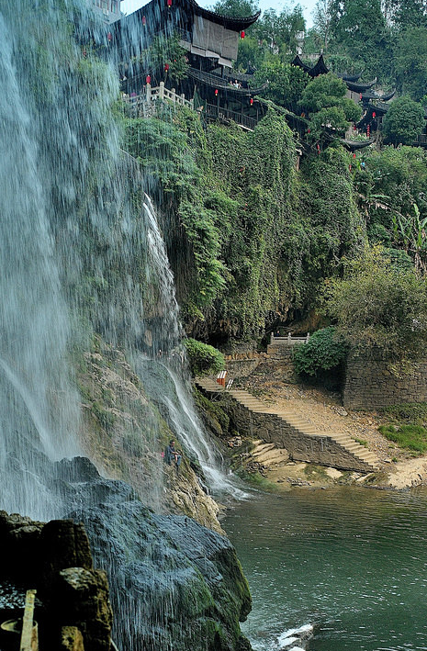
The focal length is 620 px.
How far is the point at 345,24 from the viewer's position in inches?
2436

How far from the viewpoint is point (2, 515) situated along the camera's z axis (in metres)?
4.61

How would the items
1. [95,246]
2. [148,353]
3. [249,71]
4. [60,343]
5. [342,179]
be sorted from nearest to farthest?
[60,343]
[95,246]
[148,353]
[342,179]
[249,71]

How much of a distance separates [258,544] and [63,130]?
11.7 metres

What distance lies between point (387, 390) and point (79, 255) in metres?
14.2

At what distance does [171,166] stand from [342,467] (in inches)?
466

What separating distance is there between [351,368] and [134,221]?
11.2 m

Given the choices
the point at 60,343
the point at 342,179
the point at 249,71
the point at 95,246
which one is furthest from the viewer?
the point at 249,71

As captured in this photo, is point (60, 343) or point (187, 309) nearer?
point (60, 343)

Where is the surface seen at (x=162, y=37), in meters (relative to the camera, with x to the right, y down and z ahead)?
(-2.57, -14.32, 31.67)

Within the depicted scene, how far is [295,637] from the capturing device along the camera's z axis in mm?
9217

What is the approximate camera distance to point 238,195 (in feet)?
92.0

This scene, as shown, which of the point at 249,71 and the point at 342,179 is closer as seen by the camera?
the point at 342,179

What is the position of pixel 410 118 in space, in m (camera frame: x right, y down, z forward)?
(14.40, -15.11, 46.78)

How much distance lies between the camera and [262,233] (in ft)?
91.6

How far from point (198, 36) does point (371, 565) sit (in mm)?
30267

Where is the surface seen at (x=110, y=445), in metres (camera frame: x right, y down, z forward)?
(-2.26, 2.65, 13.55)

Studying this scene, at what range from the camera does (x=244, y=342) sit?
29.2 m

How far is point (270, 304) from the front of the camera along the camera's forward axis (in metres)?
29.0

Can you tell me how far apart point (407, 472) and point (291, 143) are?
17.6 m

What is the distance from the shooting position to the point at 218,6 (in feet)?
190

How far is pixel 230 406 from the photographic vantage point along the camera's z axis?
23585 millimetres

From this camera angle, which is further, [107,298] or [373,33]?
[373,33]
